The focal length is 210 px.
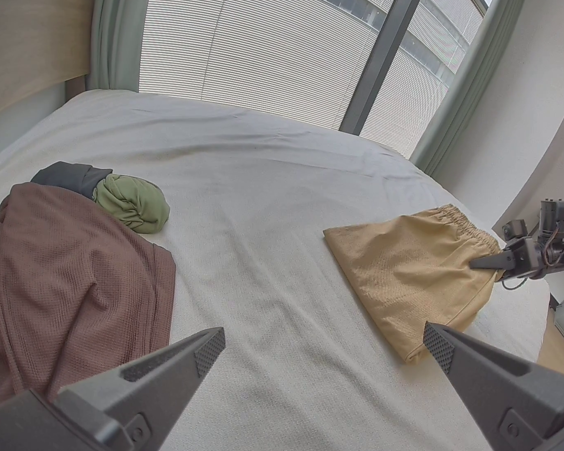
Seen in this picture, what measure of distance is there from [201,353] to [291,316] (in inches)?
7.63

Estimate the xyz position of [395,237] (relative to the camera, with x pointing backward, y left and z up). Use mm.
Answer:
(-341, -200, -21)

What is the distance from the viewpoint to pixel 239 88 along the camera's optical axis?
1.10m

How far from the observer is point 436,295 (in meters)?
0.24

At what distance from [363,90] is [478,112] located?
1.24m

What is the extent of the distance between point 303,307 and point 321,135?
37.70 inches

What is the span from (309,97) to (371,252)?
4.148 feet

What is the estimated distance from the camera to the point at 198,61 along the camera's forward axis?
0.93m

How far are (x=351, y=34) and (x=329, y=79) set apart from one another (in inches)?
13.31

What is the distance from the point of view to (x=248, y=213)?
38.6 cm

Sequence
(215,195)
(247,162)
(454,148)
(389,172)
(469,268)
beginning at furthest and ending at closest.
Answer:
(454,148)
(389,172)
(247,162)
(215,195)
(469,268)

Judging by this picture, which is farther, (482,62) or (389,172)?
(482,62)

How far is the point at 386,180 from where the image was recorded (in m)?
0.76

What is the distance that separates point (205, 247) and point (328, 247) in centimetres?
20.6

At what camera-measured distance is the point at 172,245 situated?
292 millimetres

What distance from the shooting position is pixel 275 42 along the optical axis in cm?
97.0

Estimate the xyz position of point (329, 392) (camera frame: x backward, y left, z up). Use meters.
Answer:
(-0.188, -0.044, -0.180)

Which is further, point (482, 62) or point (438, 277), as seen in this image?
point (482, 62)

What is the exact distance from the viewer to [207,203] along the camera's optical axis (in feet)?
1.24

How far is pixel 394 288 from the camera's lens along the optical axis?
280mm

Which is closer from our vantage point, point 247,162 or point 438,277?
point 438,277

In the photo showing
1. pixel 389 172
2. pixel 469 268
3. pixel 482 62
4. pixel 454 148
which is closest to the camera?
pixel 469 268

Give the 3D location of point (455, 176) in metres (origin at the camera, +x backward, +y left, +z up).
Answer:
(-1.586, -1.646, 0.484)
